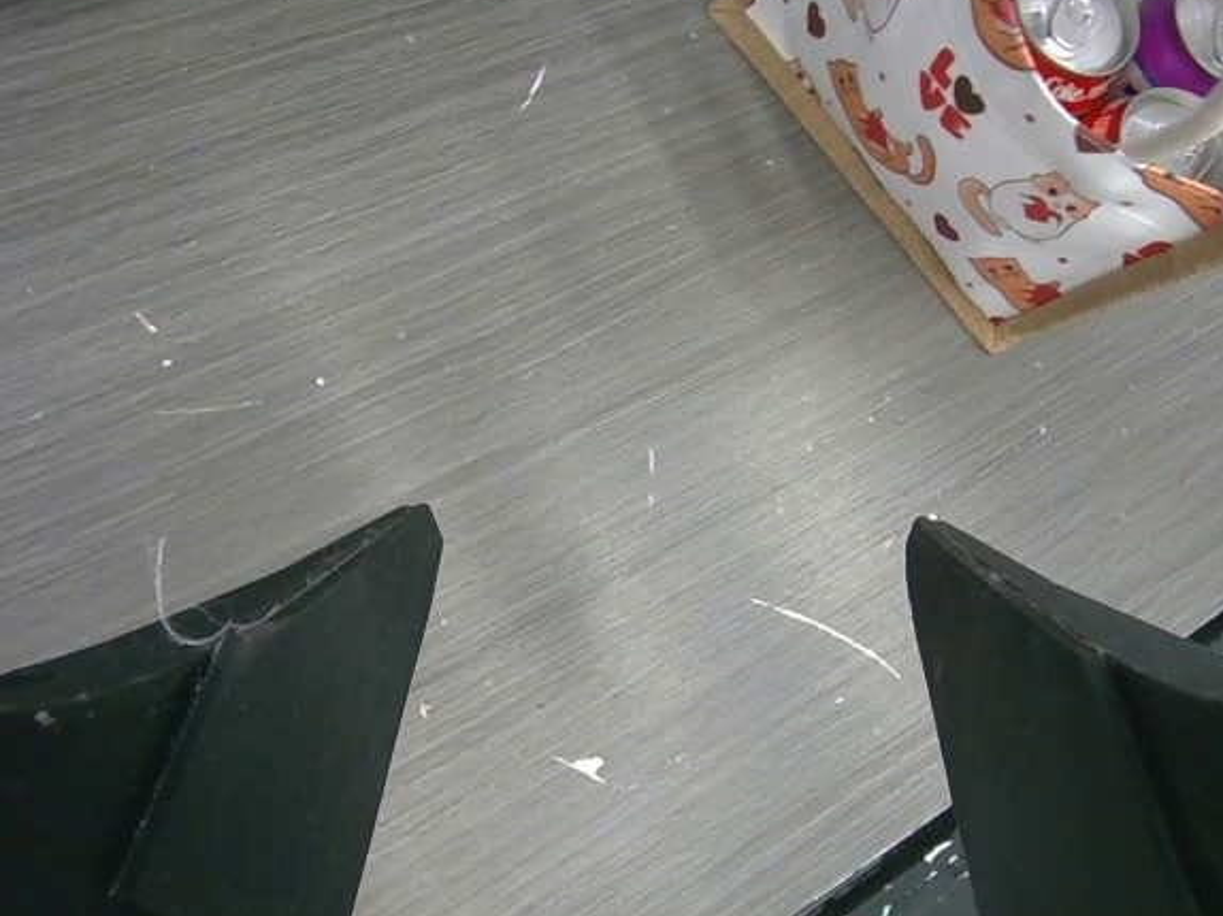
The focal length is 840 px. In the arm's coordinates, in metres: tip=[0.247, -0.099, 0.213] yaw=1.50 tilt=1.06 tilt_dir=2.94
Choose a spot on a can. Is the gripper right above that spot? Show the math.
Can: pixel (1189, 18)
Where the gripper would land: (558, 549)
Error right in the picture ~ 0.227 m
Error up in the picture ~ 0.206 m
Picture right, in the arm's axes = (cos(yaw), sin(yaw)) = (cos(1.50), sin(1.50)) = (0.071, 0.997)
Picture up, in the arm's axes = (-sin(yaw), cos(yaw)) = (-0.997, 0.071)
Move = error right * picture right + error up * picture up = 0.227 * (0.071, 0.997) + 0.206 * (-0.997, 0.071) = (-0.189, 0.241) m
Target = tip + move = (0.247, -0.099) + (-0.189, 0.241) = (0.058, 0.142) m
Distance to move = sqrt((-0.189)**2 + 0.241**2) = 0.306 m
Lined up (within 0.02 m)? 0.306 >= 0.02, so no
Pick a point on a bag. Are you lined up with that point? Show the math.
Bag: pixel (1034, 224)
Where the gripper would land: (558, 549)
Error right in the picture ~ 0.169 m
Error up in the picture ~ 0.123 m
Picture right, in the arm's axes = (cos(yaw), sin(yaw)) = (cos(1.50), sin(1.50)) = (0.071, 0.997)
Picture up, in the arm's axes = (-sin(yaw), cos(yaw)) = (-0.997, 0.071)
Move = error right * picture right + error up * picture up = 0.169 * (0.071, 0.997) + 0.123 * (-0.997, 0.071) = (-0.111, 0.177) m
Target = tip + move = (0.247, -0.099) + (-0.111, 0.177) = (0.136, 0.078) m
Distance to move = sqrt((-0.111)**2 + 0.177**2) = 0.209 m
Lined up (within 0.02 m)? 0.209 >= 0.02, so no
